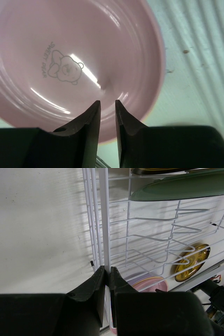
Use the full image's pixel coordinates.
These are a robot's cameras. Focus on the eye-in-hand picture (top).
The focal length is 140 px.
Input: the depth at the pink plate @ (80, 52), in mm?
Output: approximately 142 mm
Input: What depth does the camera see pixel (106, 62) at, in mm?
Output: approximately 145 mm
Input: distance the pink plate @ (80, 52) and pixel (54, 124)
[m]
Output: approximately 0.103 m
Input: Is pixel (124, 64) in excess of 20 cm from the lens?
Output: no
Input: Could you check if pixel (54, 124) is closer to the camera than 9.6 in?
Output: yes
